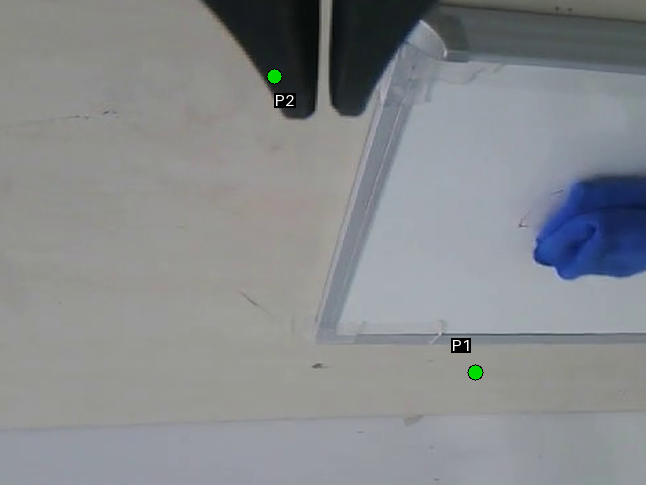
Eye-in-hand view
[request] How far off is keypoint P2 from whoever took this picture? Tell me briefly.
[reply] Estimated at 9.8 centimetres.
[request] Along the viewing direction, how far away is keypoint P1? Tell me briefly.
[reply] About 61.7 centimetres.
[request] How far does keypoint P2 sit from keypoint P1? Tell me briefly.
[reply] Estimated: 56.1 centimetres.
